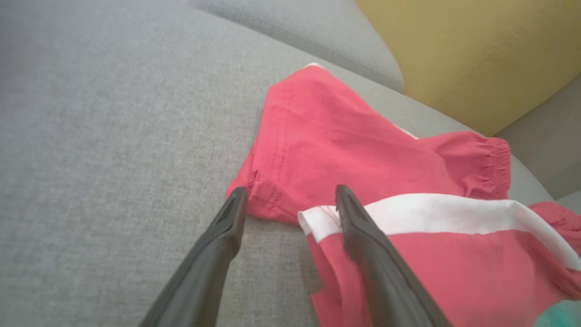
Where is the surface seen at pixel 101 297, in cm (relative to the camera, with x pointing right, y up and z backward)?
(-7.4, -4.9, -8.3)

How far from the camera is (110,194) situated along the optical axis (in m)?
0.102

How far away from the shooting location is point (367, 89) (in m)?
0.307

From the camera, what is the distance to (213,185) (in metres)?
0.126

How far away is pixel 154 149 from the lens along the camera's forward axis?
12.3 cm

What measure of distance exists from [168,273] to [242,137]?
9.1 centimetres

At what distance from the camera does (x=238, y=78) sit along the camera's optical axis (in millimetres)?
191

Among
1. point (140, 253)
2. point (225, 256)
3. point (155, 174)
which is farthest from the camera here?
point (155, 174)

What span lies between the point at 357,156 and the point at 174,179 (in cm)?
11.3

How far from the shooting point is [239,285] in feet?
0.344

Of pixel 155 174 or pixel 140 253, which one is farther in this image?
pixel 155 174

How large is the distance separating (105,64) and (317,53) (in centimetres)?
42.1

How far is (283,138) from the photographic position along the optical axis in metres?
0.139

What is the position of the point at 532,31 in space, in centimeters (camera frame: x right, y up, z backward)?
(49.9, 29.3, -42.0)

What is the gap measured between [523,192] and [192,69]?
495 millimetres

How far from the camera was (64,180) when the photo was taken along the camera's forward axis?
3.84 inches

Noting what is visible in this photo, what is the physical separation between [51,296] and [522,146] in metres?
0.926

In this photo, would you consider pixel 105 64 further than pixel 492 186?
No

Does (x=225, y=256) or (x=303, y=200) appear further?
(x=303, y=200)

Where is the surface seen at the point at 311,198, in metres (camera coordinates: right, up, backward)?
(0.012, -0.015, -0.130)

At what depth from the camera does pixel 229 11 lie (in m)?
0.405

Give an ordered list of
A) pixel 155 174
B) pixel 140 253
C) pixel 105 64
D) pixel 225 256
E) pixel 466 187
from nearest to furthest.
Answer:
pixel 225 256, pixel 140 253, pixel 155 174, pixel 105 64, pixel 466 187
